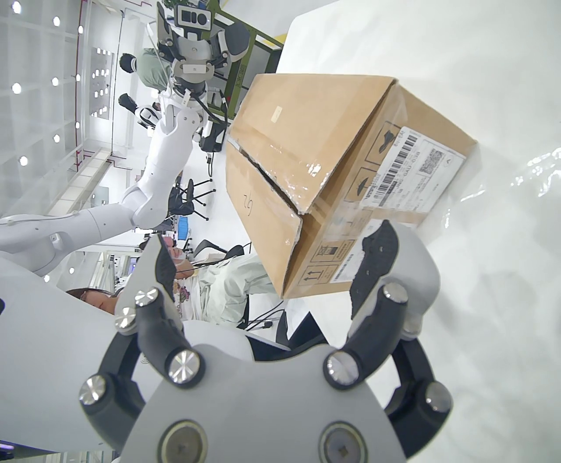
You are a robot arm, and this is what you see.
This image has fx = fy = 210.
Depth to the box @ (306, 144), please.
About 0.198 m.
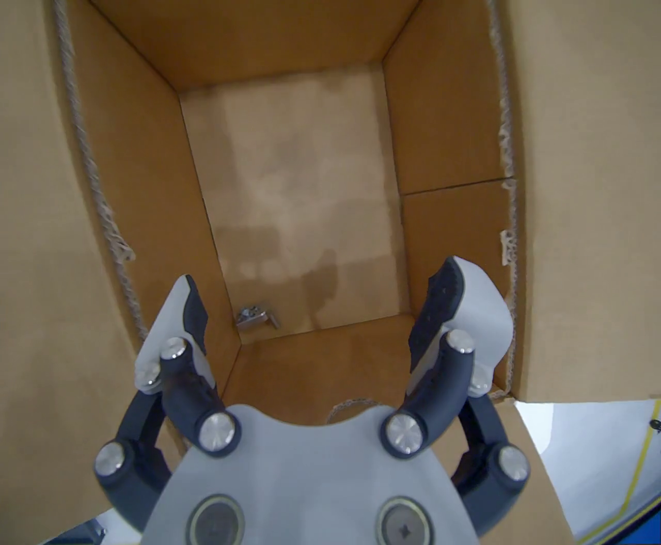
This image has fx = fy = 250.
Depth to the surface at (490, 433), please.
About 0.063 m.
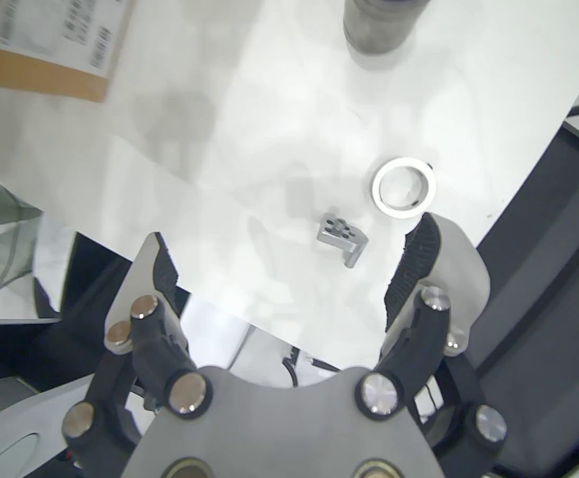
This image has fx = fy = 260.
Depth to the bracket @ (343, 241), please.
About 0.203 m.
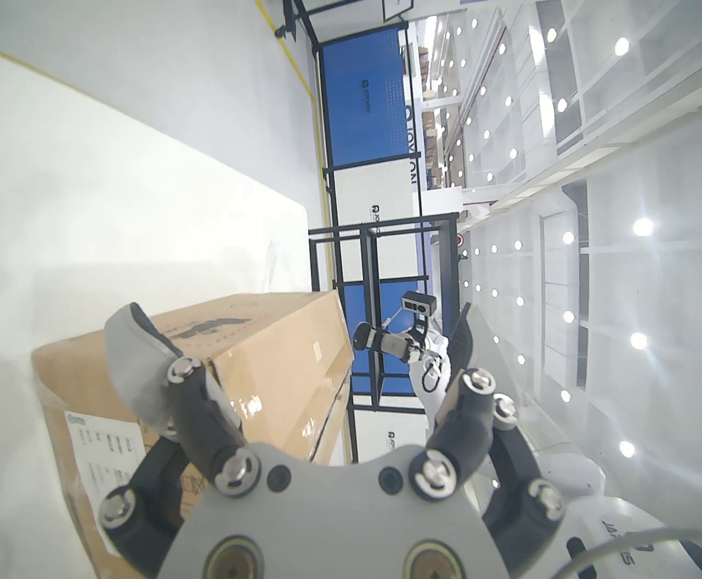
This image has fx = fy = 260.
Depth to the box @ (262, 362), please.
About 0.181 m.
